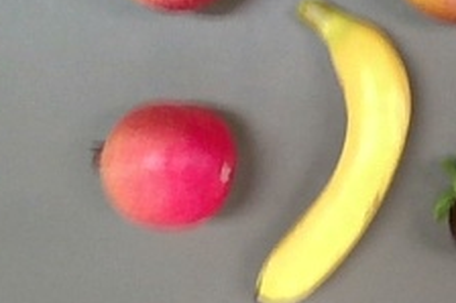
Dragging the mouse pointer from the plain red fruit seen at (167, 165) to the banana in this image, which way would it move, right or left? right
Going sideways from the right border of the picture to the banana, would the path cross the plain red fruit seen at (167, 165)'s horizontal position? no
